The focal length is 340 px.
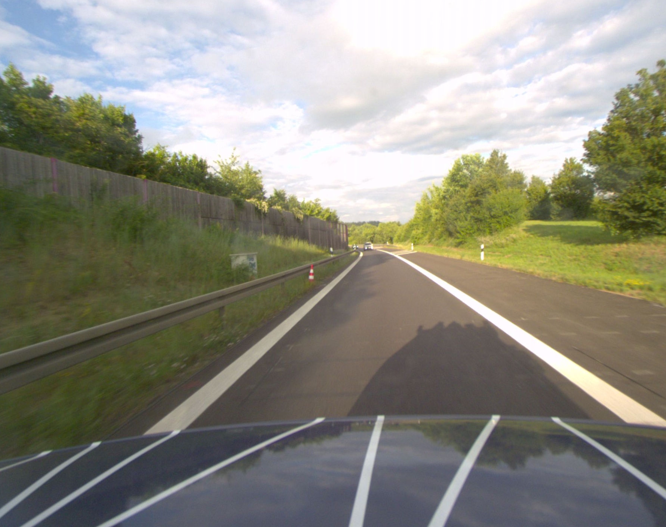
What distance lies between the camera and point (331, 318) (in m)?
7.85

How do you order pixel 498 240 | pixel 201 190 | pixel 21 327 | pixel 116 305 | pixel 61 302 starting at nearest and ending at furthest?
pixel 21 327 → pixel 61 302 → pixel 116 305 → pixel 201 190 → pixel 498 240

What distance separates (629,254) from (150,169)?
2351cm

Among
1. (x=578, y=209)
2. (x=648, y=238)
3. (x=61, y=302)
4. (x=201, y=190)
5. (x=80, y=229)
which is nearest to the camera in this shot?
(x=61, y=302)

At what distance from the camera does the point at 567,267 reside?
46.2 feet

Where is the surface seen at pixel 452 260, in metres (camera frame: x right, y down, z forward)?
(8.87, -0.20, 23.58)

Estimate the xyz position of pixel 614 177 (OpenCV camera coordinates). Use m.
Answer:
(11.48, -3.47, 12.06)

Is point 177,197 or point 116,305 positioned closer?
point 116,305

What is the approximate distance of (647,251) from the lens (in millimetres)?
12202

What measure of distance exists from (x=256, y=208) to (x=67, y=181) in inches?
563

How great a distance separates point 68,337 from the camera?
6498 mm

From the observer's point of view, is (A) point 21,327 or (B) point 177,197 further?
(B) point 177,197

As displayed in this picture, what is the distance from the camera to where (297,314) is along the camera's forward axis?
8482mm

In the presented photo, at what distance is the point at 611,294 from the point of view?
777 cm

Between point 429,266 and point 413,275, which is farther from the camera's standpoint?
point 429,266

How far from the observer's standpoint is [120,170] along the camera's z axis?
1758 centimetres

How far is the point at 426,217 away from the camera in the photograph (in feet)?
210

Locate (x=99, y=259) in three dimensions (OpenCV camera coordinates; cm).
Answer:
(-608, -14, 1020)

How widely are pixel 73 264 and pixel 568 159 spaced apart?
4796cm

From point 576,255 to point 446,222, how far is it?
32106 millimetres

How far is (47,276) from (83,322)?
69.8 inches

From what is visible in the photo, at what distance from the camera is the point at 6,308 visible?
21.7 ft

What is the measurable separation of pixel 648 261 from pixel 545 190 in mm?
43134
